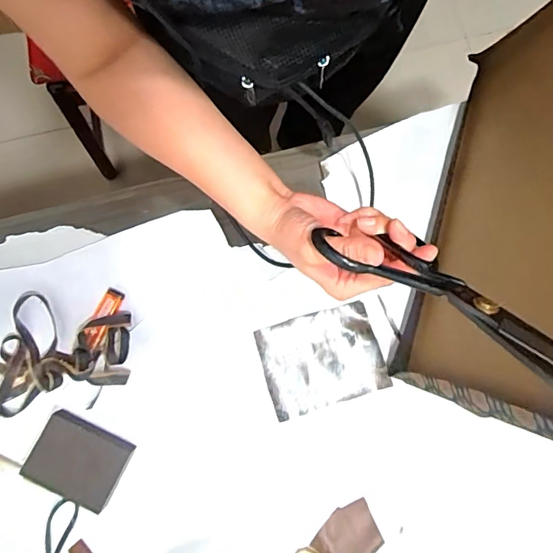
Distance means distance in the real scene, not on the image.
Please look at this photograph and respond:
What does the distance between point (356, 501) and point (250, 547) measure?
12.6 centimetres

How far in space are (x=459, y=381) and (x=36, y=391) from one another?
1.477ft

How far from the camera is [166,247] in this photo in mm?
556

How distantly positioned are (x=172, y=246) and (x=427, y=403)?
0.361 m

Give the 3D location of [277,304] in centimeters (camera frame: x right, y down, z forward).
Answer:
(0.1, 3.1, 55.2)

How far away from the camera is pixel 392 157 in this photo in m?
0.610

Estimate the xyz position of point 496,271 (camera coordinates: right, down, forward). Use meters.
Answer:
(0.226, -0.007, 0.458)

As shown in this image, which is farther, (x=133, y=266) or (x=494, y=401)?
(x=133, y=266)

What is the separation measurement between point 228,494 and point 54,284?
317 millimetres

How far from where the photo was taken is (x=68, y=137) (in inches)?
74.90

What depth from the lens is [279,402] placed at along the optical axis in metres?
0.540

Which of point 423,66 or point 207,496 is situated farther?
point 423,66

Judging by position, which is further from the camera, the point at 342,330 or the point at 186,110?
the point at 342,330

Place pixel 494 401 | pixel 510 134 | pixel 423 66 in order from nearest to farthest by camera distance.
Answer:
pixel 494 401 < pixel 510 134 < pixel 423 66

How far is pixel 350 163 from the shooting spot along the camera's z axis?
1.861ft

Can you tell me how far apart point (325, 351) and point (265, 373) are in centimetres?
7.8

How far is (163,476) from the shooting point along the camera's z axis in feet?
1.702

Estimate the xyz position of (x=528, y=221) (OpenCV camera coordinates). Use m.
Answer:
(0.246, -0.055, 0.431)

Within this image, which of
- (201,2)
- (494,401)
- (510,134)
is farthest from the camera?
(510,134)

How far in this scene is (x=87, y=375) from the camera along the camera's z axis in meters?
0.523

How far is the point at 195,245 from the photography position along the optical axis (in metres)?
0.557

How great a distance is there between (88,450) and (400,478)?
13.83 inches

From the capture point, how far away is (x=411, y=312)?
0.551m
